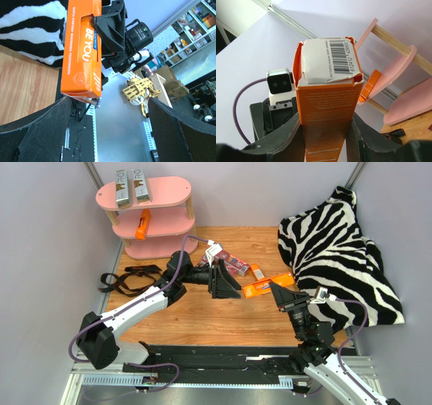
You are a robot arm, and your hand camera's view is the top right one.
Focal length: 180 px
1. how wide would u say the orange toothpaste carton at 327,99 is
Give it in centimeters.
3.4 cm or so.
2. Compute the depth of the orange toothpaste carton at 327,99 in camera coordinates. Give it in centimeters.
About 9.5 cm from the camera.
